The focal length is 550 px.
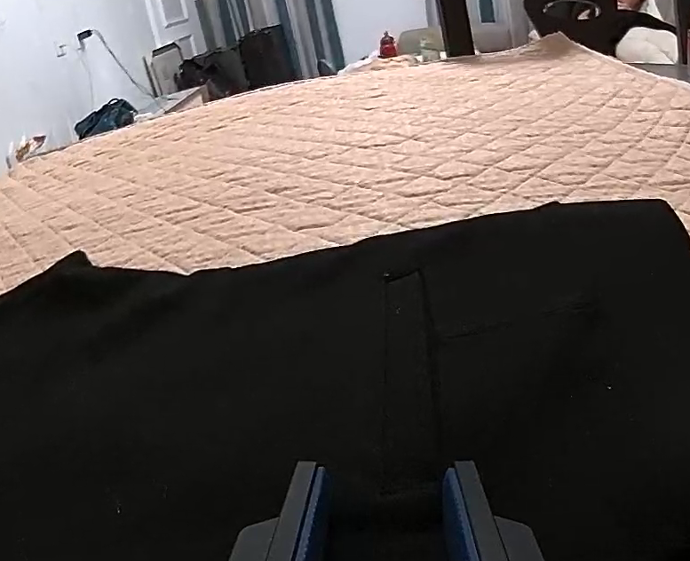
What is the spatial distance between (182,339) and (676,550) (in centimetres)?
19.0

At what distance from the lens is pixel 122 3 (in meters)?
2.96

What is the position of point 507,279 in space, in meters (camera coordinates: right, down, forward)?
(0.056, -0.001, 0.185)

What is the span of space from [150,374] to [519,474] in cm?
14.3

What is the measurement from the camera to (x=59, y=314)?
263mm

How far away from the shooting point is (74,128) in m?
2.43

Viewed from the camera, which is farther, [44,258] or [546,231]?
[44,258]

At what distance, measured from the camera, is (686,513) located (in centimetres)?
9.6

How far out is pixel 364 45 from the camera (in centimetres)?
420.4

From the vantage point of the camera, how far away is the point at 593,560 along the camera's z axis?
0.10 m

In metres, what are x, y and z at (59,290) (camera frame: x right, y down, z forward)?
(-0.159, 0.002, 0.276)

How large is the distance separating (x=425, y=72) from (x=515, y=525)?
0.63 m

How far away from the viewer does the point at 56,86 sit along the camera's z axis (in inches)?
90.99

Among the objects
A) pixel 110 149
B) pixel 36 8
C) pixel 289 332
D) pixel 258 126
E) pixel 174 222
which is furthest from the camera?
pixel 36 8

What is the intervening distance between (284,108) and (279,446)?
1.674 feet

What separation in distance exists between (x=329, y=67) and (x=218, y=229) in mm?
4237

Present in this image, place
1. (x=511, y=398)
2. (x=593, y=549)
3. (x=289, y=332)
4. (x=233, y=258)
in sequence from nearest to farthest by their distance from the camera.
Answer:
(x=593, y=549) < (x=511, y=398) < (x=289, y=332) < (x=233, y=258)

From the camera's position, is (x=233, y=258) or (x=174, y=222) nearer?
(x=233, y=258)

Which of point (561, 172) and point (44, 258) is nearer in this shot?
point (561, 172)

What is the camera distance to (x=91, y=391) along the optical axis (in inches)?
7.92

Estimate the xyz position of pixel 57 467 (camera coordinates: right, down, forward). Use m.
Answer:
(-0.104, 0.064, 0.168)

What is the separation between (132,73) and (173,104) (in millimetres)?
553

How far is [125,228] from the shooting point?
0.38 meters
